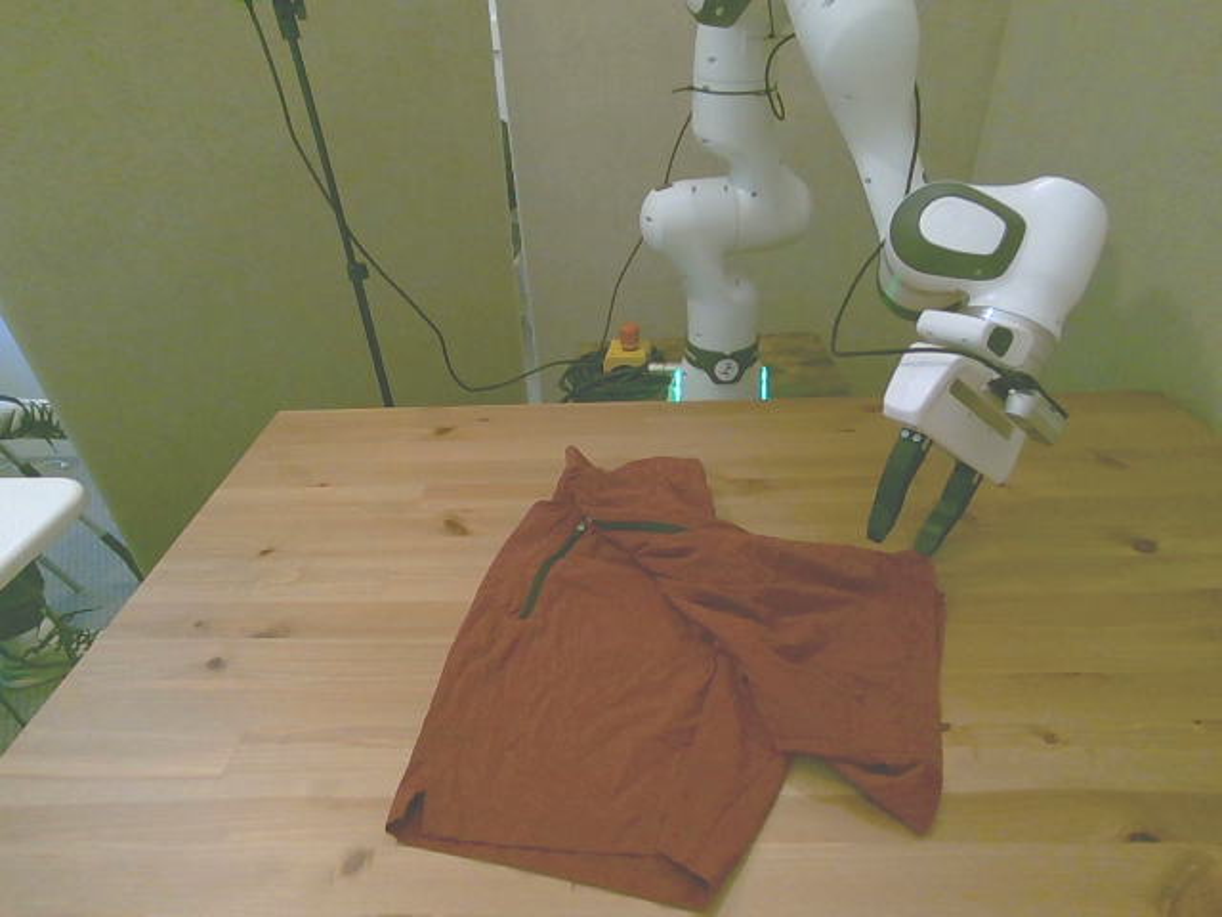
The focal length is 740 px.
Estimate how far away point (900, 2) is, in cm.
67.6
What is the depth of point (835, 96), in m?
0.740
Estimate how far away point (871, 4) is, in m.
0.674
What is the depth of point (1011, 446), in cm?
70.5
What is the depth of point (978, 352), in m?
0.611
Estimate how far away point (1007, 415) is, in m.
0.689
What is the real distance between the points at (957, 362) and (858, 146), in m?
0.304
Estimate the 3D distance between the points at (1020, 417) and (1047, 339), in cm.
9.2
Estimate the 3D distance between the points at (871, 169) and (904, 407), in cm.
31.1
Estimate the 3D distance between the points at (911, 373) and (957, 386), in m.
0.046
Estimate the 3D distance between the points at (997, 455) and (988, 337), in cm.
14.6
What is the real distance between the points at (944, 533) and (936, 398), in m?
0.157
